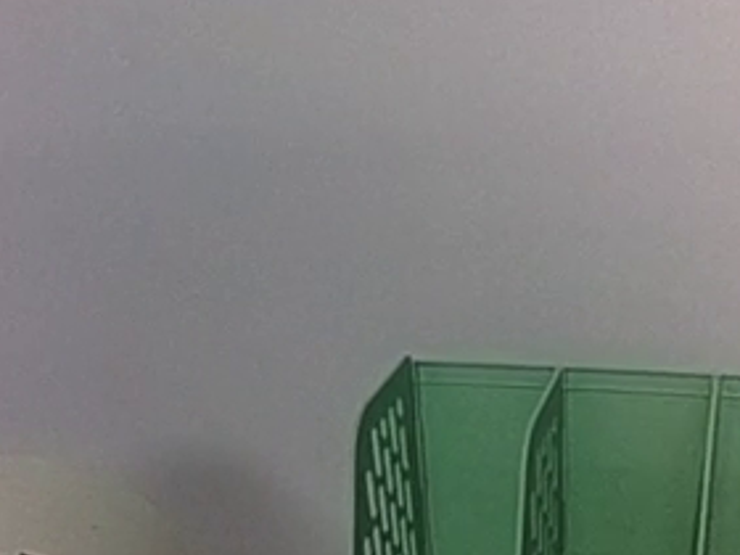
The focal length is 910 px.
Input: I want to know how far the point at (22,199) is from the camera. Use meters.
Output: 0.683
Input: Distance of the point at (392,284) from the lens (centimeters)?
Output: 58.5
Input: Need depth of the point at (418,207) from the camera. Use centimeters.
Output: 56.3
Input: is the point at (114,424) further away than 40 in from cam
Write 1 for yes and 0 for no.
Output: 0
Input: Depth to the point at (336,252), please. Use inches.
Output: 23.4
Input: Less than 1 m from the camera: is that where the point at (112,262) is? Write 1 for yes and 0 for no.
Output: 1
